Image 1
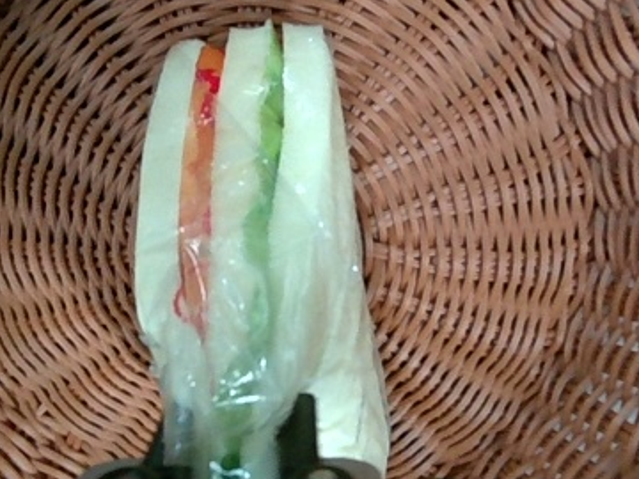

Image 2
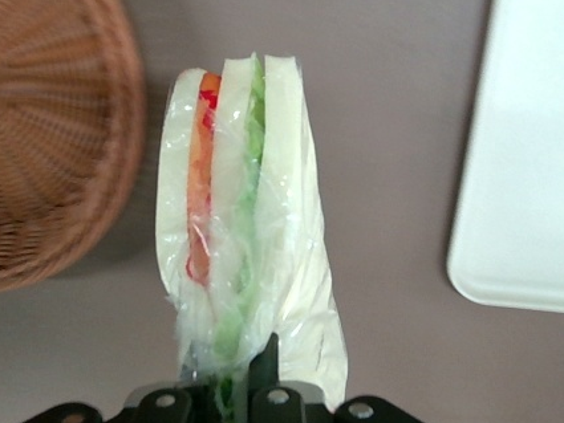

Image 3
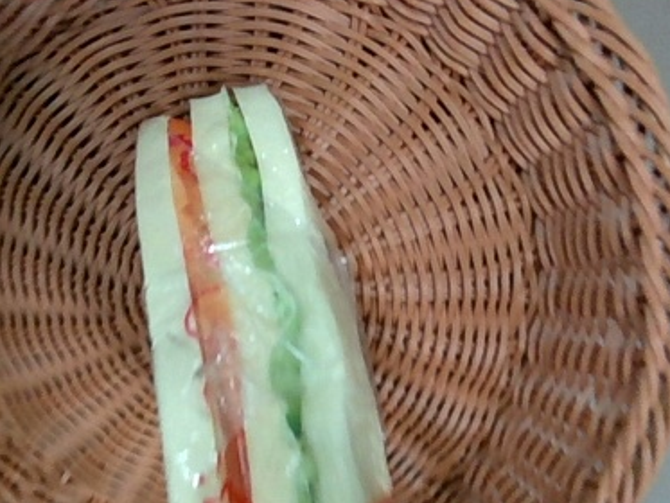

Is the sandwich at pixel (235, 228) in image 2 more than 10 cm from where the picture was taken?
Yes
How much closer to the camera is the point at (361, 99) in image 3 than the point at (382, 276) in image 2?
17.7 cm
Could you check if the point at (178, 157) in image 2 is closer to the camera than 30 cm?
Yes
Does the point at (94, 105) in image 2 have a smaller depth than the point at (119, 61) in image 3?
No
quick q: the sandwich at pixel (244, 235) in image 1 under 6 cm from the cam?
No
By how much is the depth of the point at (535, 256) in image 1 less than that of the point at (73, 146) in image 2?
16.4 cm
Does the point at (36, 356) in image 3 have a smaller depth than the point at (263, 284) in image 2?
No
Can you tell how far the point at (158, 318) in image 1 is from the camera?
Approx. 15.6 cm
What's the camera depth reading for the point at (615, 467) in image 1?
Approx. 20.8 cm
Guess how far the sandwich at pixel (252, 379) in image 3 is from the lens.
Approx. 16.5 cm
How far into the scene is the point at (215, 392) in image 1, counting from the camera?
Approx. 14.6 cm
